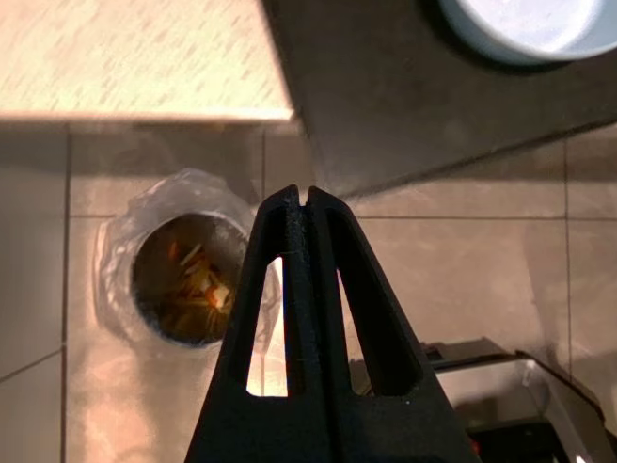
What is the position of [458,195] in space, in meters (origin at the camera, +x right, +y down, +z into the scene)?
(0.285, -0.068, 1.215)

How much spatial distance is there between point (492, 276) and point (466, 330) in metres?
0.117

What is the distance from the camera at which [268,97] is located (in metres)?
0.349

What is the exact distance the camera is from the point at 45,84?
0.332m

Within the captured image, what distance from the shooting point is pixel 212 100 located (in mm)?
345

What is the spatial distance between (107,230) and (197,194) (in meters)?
0.134

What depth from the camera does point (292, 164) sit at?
3.840ft

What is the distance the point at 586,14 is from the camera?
0.356m

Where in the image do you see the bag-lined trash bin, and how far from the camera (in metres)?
(118, 250), 0.803 metres

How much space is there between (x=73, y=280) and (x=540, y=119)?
3.087 ft

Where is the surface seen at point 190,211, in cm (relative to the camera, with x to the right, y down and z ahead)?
(-16.8, -2.7, 85.1)

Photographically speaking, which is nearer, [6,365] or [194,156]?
[6,365]

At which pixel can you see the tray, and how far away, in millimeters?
(354, 63), 353 millimeters

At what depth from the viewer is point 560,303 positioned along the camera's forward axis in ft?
4.031

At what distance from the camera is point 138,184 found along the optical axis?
1122 mm

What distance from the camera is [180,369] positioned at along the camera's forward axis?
3.675 feet

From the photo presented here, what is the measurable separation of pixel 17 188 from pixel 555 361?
3.332 feet

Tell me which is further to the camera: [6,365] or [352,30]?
[6,365]

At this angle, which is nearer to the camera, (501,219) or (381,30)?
(381,30)
